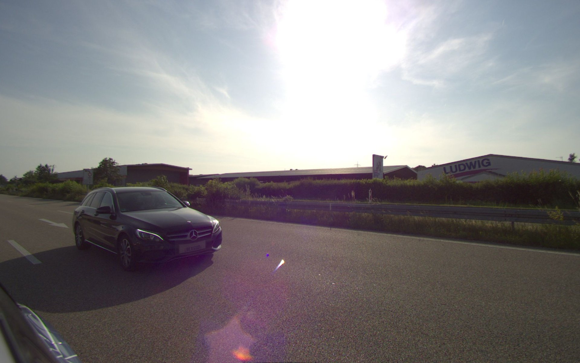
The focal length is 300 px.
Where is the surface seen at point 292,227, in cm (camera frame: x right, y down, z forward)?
(25, 157, 1050)

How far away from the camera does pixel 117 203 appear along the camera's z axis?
342 inches

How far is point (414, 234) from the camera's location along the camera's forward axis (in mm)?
8642

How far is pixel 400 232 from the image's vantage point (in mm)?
8962

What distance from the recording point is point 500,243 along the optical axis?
7076 millimetres

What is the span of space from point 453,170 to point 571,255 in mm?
45882

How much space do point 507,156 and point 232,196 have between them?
43308mm

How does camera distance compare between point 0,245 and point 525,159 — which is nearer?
point 0,245

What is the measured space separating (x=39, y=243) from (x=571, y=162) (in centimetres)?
5224

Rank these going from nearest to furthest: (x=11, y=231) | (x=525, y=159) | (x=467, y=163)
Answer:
(x=11, y=231), (x=525, y=159), (x=467, y=163)

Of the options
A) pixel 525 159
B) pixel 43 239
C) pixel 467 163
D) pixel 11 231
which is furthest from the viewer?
pixel 467 163

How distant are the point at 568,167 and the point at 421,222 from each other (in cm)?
4282

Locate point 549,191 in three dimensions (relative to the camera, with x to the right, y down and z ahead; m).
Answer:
(20.44, 0.79, 23.30)

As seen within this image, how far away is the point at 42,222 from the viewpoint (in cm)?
1338

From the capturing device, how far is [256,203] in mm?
14286

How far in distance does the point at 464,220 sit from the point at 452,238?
1918mm

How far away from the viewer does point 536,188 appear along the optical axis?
78.3 feet

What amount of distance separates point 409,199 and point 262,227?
81.0 ft

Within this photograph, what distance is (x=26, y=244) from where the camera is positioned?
8.04 metres

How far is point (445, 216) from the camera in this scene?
8.85 meters

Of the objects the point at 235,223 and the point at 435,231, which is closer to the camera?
the point at 435,231

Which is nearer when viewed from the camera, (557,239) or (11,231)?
(557,239)

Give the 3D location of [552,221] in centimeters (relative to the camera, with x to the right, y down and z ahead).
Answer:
(648, 96, 730)
